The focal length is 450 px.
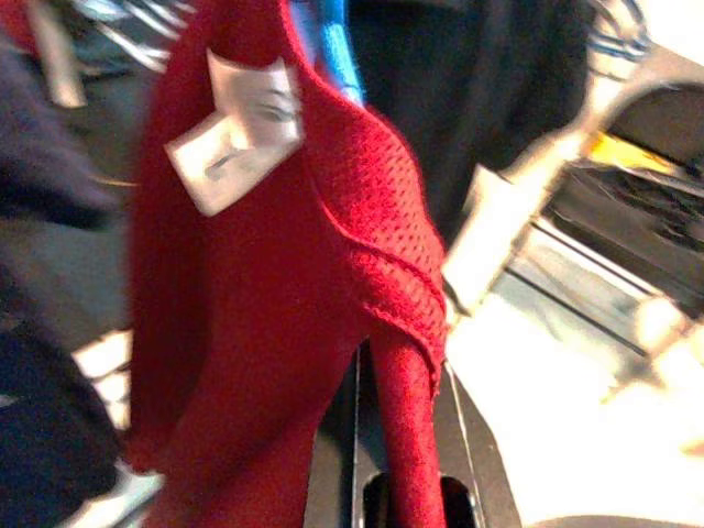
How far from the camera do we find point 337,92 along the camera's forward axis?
7.8 centimetres

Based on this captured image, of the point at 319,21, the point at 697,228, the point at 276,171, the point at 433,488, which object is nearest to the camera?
the point at 433,488

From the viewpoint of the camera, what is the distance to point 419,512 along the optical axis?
6.3 centimetres

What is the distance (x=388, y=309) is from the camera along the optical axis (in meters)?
0.069

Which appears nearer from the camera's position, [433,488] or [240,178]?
[433,488]

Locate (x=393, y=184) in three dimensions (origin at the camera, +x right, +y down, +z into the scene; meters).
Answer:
(0.007, -0.013, 0.074)

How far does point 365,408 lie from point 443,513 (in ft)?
0.061

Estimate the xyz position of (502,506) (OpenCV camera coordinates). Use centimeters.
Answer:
(2.1, 3.4, 6.2)

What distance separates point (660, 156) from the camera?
1.043 m

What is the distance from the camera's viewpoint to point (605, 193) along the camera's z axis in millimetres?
1069

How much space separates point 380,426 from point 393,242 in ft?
0.095

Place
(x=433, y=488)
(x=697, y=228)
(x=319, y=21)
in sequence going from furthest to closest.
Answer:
1. (x=697, y=228)
2. (x=319, y=21)
3. (x=433, y=488)

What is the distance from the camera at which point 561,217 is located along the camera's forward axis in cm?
111.9

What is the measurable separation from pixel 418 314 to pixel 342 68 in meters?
0.050

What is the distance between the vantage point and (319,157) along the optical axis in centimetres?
7.9

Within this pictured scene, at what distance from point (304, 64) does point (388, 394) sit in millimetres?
60

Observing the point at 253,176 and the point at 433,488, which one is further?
the point at 253,176

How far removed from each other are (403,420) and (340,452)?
11mm

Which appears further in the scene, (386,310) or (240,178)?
(240,178)

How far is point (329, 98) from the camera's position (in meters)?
0.077

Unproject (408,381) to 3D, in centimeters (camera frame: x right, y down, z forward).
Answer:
(0.9, 1.9, 6.9)

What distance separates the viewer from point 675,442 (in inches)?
43.02

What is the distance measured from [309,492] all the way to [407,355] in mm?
24
